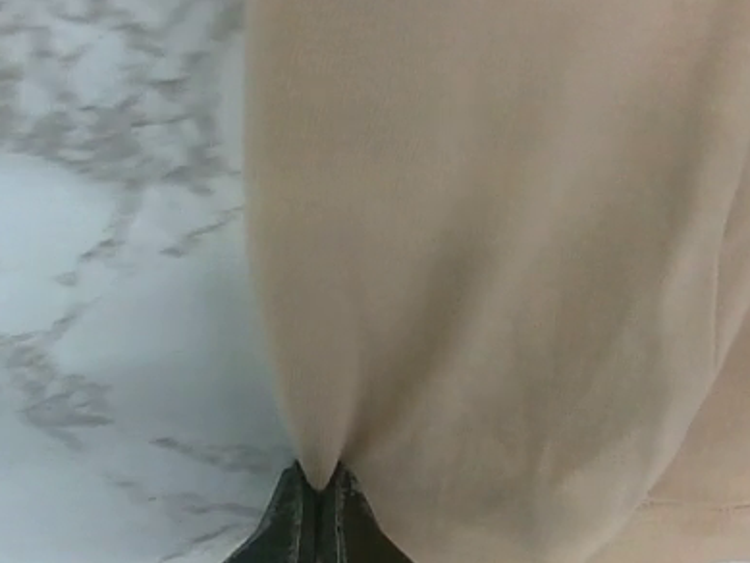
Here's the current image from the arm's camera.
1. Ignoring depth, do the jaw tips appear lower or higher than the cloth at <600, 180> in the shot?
Lower.
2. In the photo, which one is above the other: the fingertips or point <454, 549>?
The fingertips.
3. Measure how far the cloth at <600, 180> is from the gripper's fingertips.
0.076 metres.
